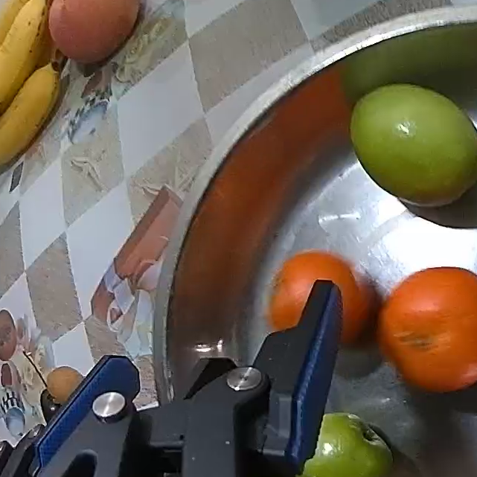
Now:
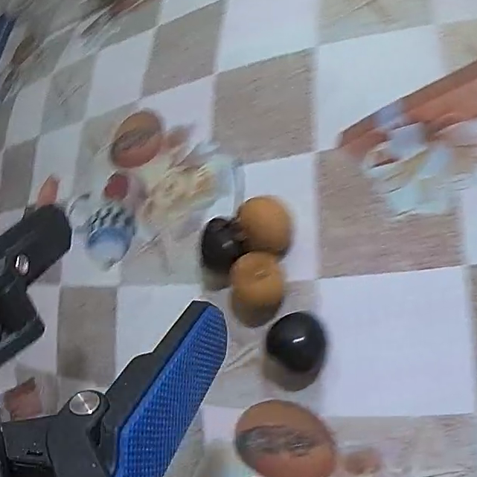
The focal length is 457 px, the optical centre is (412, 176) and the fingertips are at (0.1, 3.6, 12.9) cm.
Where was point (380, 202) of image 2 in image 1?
[123, 351]
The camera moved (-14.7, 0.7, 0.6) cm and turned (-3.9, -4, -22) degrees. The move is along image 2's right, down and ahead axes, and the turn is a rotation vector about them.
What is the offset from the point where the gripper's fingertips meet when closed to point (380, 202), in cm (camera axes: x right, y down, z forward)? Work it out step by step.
Match in image 1: (123, 351)
Lens distortion: too large to triangulate
Estimated depth ≈ 20.3 cm
Right of the camera = (x - centre x) * depth / focal length = (380 - 412) * 20.3 / 457 = -1.4 cm
Down from the camera = (y - centre y) * depth / focal length = (202 - 176) * 20.3 / 457 = 1.2 cm
Offset = (right, down, depth) - fingertips = (-1.4, 1.2, 20.3) - (0.1, 3.6, 12.9) = (-1.5, -2.4, 7.4) cm
Would closing now pinch that exact spot? no
